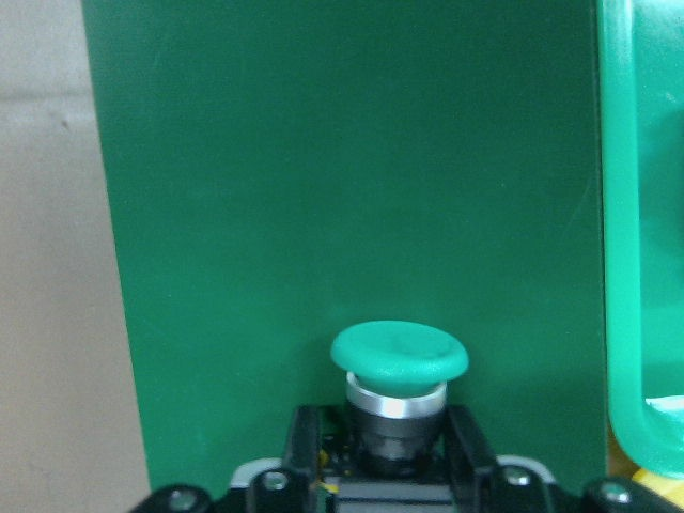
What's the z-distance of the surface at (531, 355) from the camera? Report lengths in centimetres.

15.7

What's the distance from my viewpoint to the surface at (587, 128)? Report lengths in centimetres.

14.9

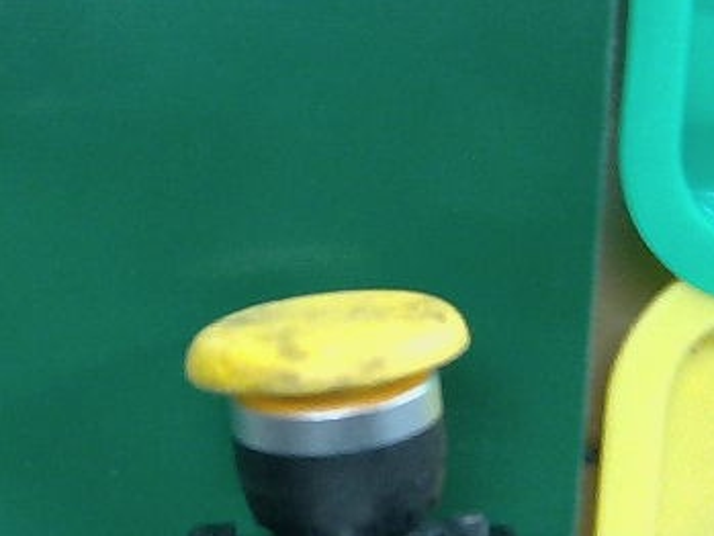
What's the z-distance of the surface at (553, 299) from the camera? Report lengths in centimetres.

17.1

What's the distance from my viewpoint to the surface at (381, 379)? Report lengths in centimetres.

13.1

